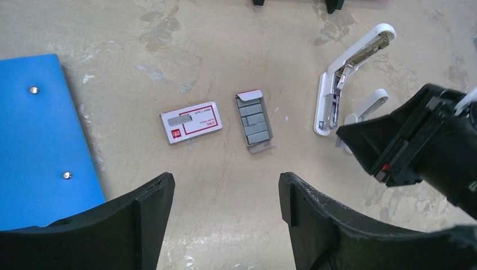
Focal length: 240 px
How far does the hand have to reach forward to get level with the blue board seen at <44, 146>?
Options: 14.1 centimeters | 6.7 centimeters
6.7 centimeters
left or right of the jaws: the blue board
Options: right | left
left
Is the robot's tool lined up with the red-and-white box seen at <193, 121>, allowing 4.8 centimeters of error?
Options: Yes | No
No
Along the approach direction, how far is the red-and-white box seen at <193, 121> past the fingertips?
Options: 3.2 centimeters | 6.5 centimeters | 13.1 centimeters
13.1 centimeters
